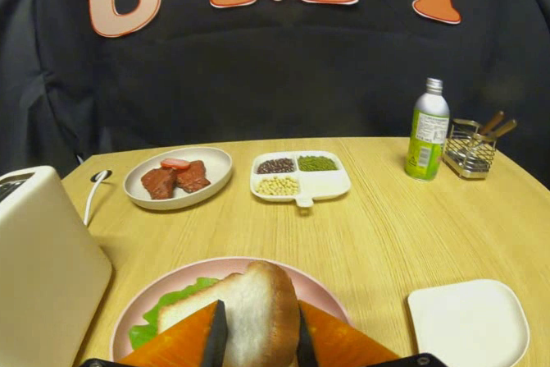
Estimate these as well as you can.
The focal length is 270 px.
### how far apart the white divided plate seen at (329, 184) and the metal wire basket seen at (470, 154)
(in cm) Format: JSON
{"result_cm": 31.2}

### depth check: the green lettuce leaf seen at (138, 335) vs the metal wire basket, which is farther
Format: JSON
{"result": "metal wire basket"}

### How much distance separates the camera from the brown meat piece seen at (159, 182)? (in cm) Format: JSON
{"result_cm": 44.7}

